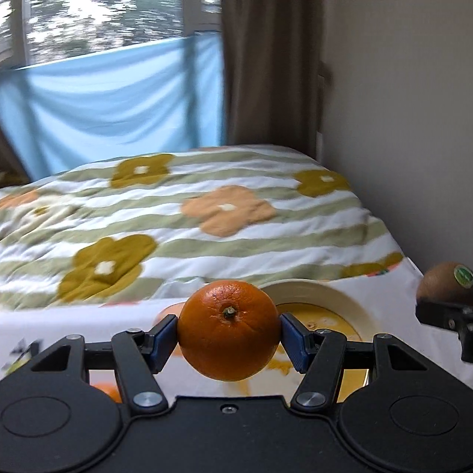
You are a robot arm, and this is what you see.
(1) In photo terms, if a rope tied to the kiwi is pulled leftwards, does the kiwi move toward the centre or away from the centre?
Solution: toward the centre
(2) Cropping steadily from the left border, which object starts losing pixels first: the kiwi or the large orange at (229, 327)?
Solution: the large orange
